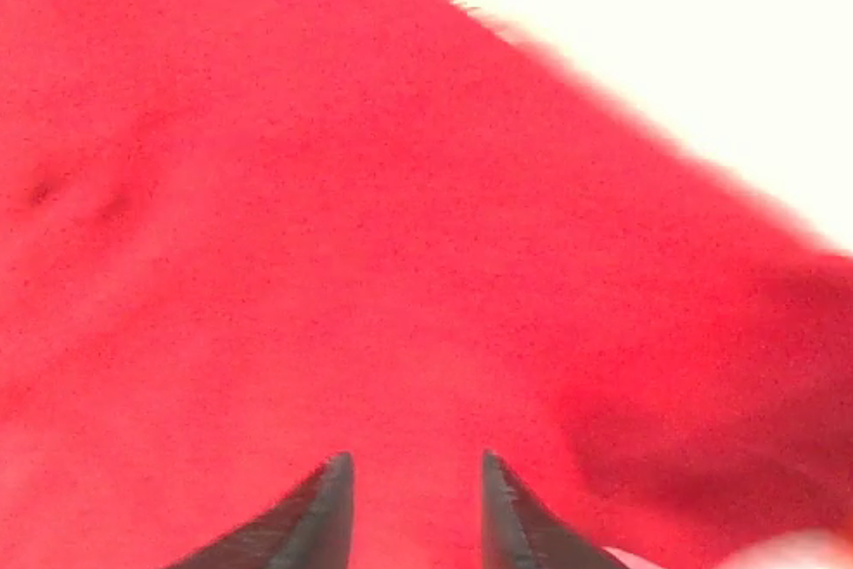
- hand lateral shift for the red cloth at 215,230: Left: 6.7 cm
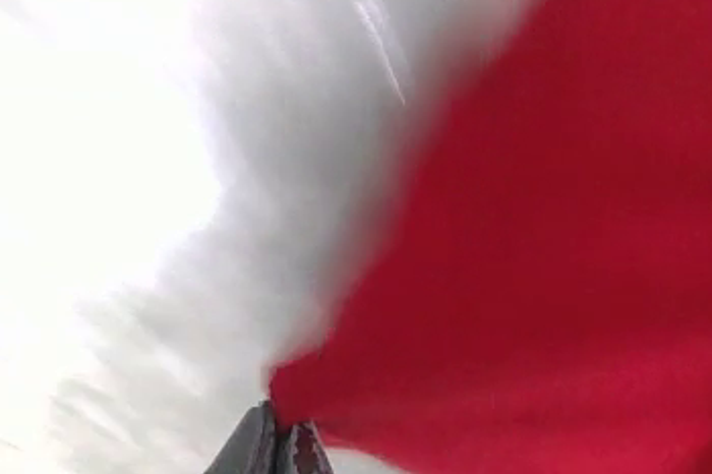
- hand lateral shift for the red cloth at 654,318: Right: 9.7 cm
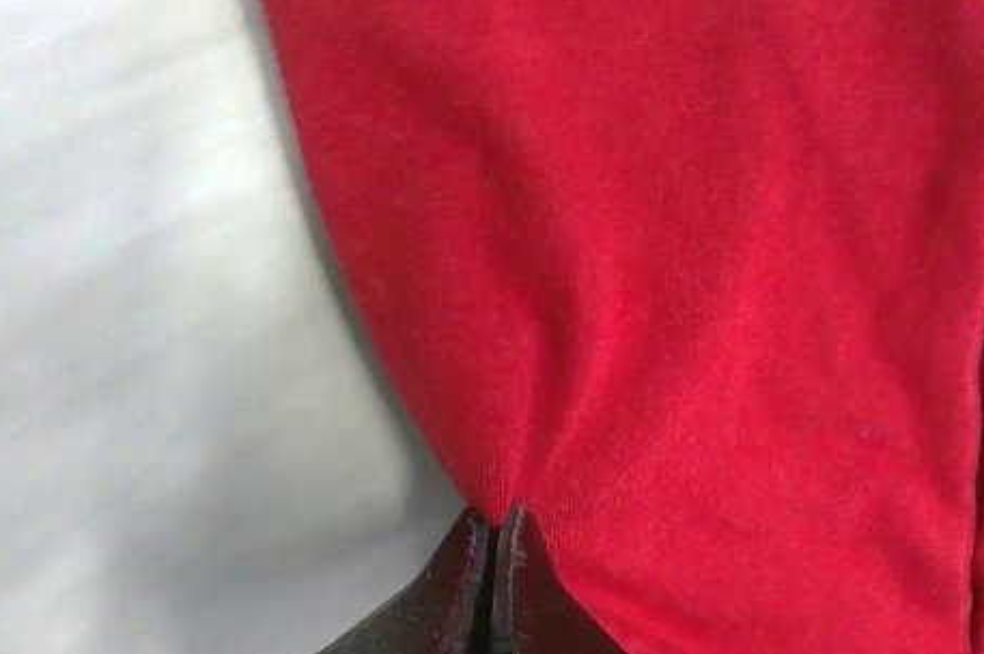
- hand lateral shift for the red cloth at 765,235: Right: 5.4 cm
